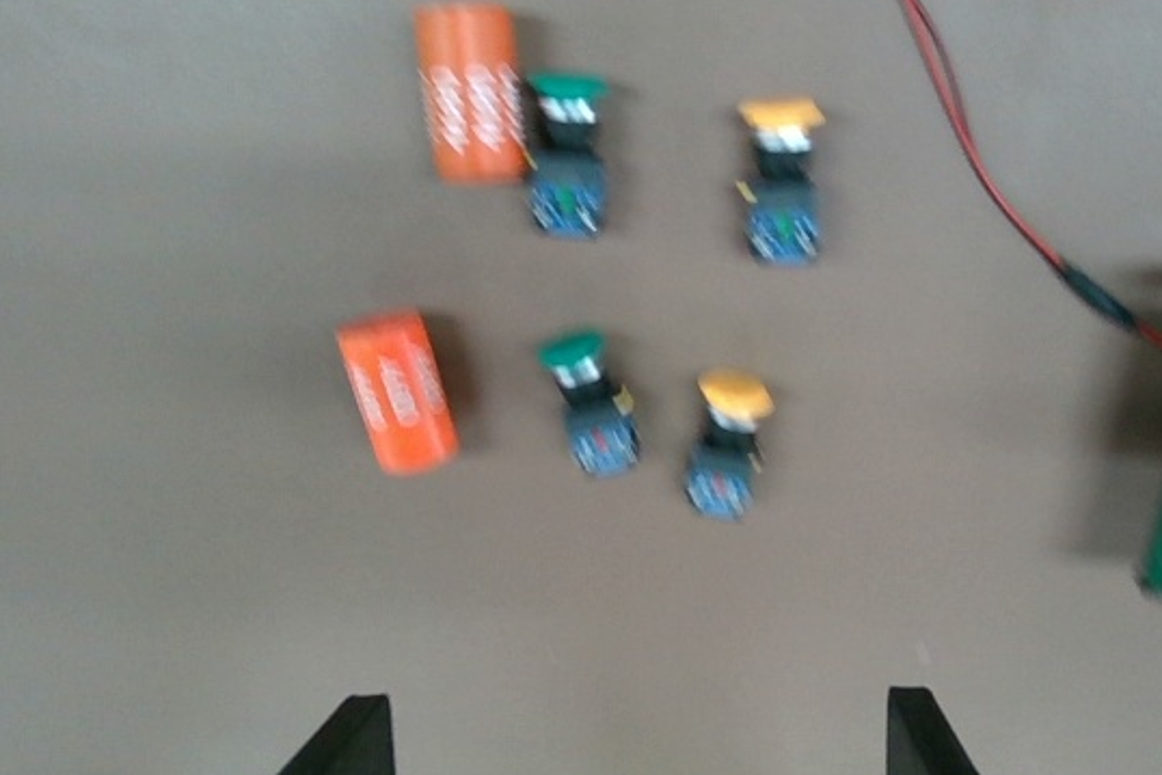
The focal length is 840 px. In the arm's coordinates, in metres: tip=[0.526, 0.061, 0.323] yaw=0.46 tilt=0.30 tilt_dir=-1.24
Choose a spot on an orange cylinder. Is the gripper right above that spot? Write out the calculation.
Orange cylinder: at (467, 48)
Going straight down, the gripper lands at: (701, 282)
Error right in the picture ≈ -0.107 m
Error up in the picture ≈ 0.124 m
Picture right, in the arm's axes = (cos(yaw), sin(yaw)) = (cos(0.46), sin(0.46)) = (0.896, 0.444)
Picture up, in the arm's axes = (-sin(yaw), cos(yaw)) = (-0.444, 0.896)
Move = error right · picture right + error up · picture up = -0.107 · (0.896, 0.444) + 0.124 · (-0.444, 0.896) = (-0.151, 0.064) m
Goal = tip + move = (0.526, 0.061) + (-0.151, 0.064) = (0.375, 0.125) m
Distance to move = √((-0.151)² + 0.064²) = 0.164 m
Lined up (within 0.02 m)? 0.164 ≥ 0.02, so no
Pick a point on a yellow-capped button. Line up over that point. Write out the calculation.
Yellow-capped button: at (737, 393)
Going straight down, the gripper lands at: (701, 282)
Error right in the picture ≈ 0.019 m
Error up in the picture ≈ -0.058 m
Picture right, in the arm's axes = (cos(yaw), sin(yaw)) = (cos(0.46), sin(0.46)) = (0.896, 0.444)
Picture up, in the arm's axes = (-sin(yaw), cos(yaw)) = (-0.444, 0.896)
Move = error right · picture right + error up · picture up = 0.019 · (0.896, 0.444) + (-0.058) · (-0.444, 0.896) = (0.043, -0.044) m
Goal = tip + move = (0.526, 0.061) + (0.043, -0.044) = (0.569, 0.017) m
Distance to move = √(0.043² + (-0.044)²) = 0.062 m
Already lined up (within 0.02 m)? 0.062 ≥ 0.02, so no
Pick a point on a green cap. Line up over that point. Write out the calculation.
Green cap: at (569, 350)
Going straight down, the gripper lands at: (701, 282)
Error right in the picture ≈ -0.075 m
Error up in the picture ≈ -0.033 m
Picture right, in the arm's axes = (cos(yaw), sin(yaw)) = (cos(0.46), sin(0.46)) = (0.896, 0.444)
Picture up, in the arm's axes = (-sin(yaw), cos(yaw)) = (-0.444, 0.896)
Move = error right · picture right + error up · picture up = -0.075 · (0.896, 0.444) + (-0.033) · (-0.444, 0.896) = (-0.053, -0.063) m
Goal = tip + move = (0.526, 0.061) + (-0.053, -0.063) = (0.473, -0.002) m
Distance to move = √((-0.053)² + (-0.063)²) = 0.082 m
Already lined up (within 0.02 m)? 0.082 ≥ 0.02, so no
